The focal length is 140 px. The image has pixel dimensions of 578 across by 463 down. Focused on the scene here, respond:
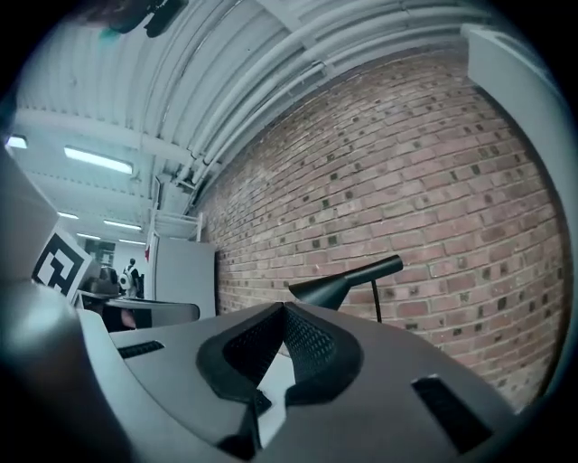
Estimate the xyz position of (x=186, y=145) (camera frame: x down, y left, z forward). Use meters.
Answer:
(-1.155, 1.359, 1.374)

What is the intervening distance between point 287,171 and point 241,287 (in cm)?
84.1

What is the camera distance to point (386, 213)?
0.44m

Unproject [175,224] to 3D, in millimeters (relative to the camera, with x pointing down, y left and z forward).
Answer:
(-97, 1465, 1466)

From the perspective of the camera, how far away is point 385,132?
0.47 metres

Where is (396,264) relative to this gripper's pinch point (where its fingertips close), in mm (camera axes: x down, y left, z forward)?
(29, -279, 181)

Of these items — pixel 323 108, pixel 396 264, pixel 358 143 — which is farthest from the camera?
pixel 323 108

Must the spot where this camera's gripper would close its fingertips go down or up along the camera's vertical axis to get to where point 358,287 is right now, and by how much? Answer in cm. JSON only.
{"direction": "down", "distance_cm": 15.5}

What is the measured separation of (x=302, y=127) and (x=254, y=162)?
50.5 cm

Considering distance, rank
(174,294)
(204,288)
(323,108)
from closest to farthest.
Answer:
(323,108)
(174,294)
(204,288)

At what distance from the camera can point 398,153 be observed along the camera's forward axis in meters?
0.43

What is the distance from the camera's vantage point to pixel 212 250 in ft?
3.65

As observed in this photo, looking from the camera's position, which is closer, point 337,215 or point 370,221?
point 370,221

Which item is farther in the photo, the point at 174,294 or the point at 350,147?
the point at 174,294

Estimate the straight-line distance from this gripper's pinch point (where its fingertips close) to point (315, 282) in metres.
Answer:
0.26

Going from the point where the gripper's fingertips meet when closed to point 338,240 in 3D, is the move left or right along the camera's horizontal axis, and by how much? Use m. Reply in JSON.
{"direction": "right", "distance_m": 0.212}

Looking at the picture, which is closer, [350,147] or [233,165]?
[350,147]

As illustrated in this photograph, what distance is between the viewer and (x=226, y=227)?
3.899 feet

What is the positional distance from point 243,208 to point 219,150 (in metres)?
0.80

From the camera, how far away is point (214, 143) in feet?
3.76

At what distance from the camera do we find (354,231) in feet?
1.68

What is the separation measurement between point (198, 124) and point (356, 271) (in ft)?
6.70

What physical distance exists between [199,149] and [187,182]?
69.6cm

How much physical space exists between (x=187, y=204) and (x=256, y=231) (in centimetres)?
196.4

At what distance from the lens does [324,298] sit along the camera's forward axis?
31.1 cm

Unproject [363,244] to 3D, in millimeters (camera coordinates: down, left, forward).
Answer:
(47, -284, 482)

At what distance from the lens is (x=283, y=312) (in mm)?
98
